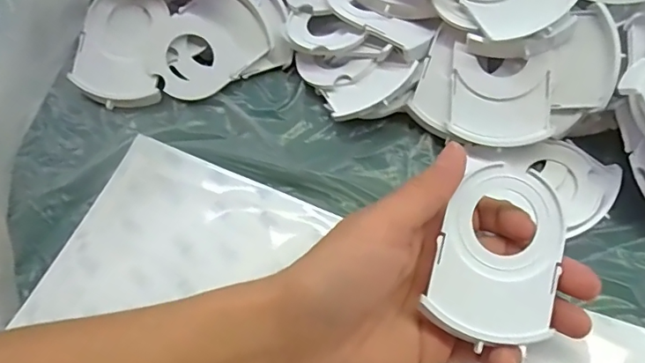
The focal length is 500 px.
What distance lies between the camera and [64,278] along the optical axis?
0.918 ft

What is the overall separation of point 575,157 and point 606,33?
7.0 cm

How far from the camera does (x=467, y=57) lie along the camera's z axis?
27.7 cm

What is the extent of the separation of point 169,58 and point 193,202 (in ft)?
0.33

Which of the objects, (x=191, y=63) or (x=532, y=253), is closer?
(x=532, y=253)

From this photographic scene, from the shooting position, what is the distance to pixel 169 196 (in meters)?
0.29

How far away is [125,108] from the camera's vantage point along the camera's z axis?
32.5cm

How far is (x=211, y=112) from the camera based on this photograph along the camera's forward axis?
32.3 cm

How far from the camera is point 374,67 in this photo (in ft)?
0.98

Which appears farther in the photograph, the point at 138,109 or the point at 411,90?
the point at 138,109

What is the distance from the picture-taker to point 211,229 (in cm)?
27.8

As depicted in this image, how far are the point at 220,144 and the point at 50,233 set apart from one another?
4.23 inches

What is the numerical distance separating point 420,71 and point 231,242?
14.6 cm

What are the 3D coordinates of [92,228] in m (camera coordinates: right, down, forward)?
(-0.130, 0.026, 0.292)

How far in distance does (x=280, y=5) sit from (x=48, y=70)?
150 millimetres

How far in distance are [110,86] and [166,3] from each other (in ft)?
0.22

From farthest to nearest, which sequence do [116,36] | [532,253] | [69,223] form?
[116,36] > [69,223] > [532,253]

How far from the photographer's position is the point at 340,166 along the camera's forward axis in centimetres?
28.5

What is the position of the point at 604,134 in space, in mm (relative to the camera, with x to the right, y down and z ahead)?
(171, -29, 290)

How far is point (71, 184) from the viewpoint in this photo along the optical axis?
30.3 cm

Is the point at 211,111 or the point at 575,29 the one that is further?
the point at 211,111

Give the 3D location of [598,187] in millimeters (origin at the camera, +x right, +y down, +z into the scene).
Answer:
(155, 3, 270)

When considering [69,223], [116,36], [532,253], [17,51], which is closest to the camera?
[532,253]
